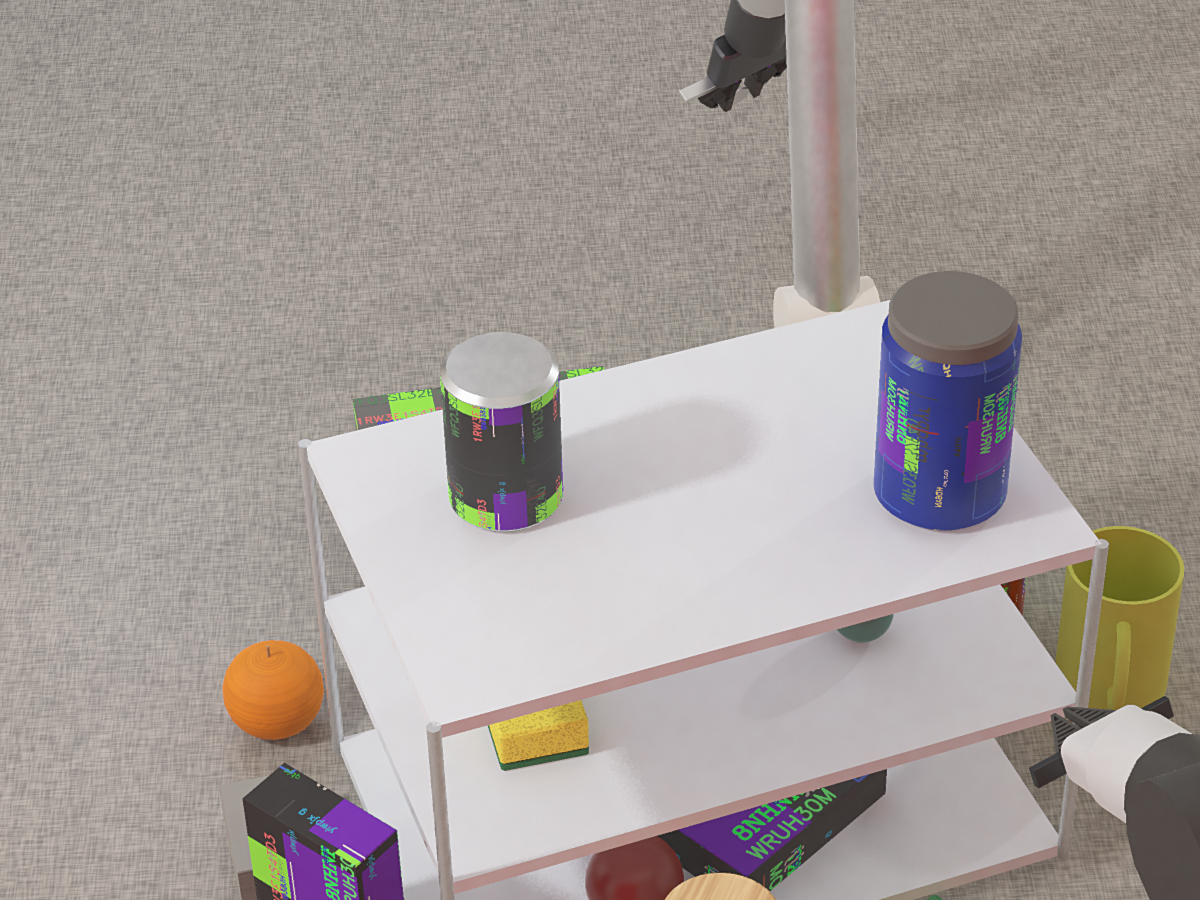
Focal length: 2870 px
Distance of the mug at column 1124, row 625 from the lens?
2.03 meters.

Need depth of the spot at column 982, row 853 from the camera.
1.98 meters.

Please verify whether the lens is less than 0.9 meters from the spot at column 407, row 576.
No.

How far does the camera sit from the spot at column 626, row 840?
1.82 meters.

The can at column 502, row 431 is less than 0.9 meters from camera, true?
No.

distance from camera to the jar at column 947, row 400?
1.75 meters.

Which one is more distant from the lens: the spot at column 717, row 14 or the spot at column 13, row 731?
The spot at column 717, row 14.

Report the point-to-point distance between the jar at column 947, row 400 and the spot at column 407, row 576.
0.35 meters.

